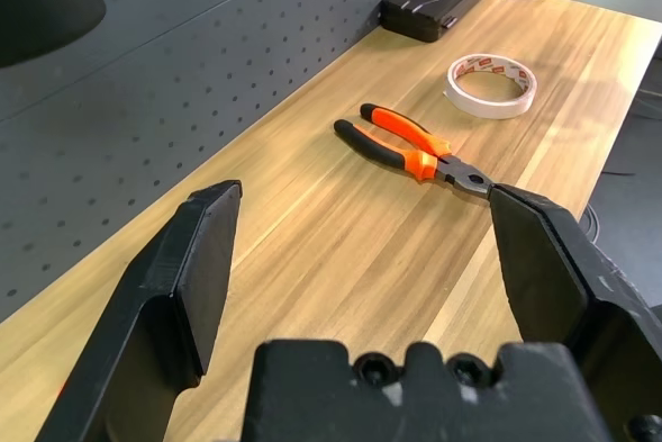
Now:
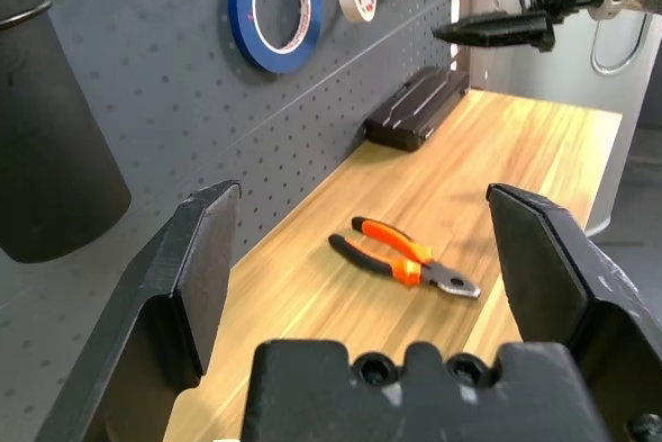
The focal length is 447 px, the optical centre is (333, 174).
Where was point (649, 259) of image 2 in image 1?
[638, 191]
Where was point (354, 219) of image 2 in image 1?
[364, 106]
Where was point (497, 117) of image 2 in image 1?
[527, 14]
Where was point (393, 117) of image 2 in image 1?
[413, 1]
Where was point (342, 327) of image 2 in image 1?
[344, 218]
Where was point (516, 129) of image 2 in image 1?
[547, 29]
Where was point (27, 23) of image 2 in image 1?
out of view
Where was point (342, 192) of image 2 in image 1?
[350, 78]
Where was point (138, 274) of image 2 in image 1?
on the gripper
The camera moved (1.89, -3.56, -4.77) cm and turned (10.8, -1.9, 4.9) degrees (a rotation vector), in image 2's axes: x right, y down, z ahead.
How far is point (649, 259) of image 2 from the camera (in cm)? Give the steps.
Same point in image 1: (638, 191)
Lens distortion: small
Without the rotation = (638, 191) rotated by (-10.8, 1.9, -4.9) degrees = (671, 250)
Parallax in x = 671 - 649 = 22 px
Pixels from centre = 671 - 333 = 338 px
Depth = (focal length * move right - pixels from centre * move ahead) / parallax = (447 * 1.89 - 338 * (-4.77)) / 22 = (844.83 - (-1612.26)) / 22 = 2457.09 / 22 = 111.7 cm
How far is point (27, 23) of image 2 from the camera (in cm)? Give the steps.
Same point in image 1: out of view, so can't triangulate
Depth by eye ~ 17.0 cm
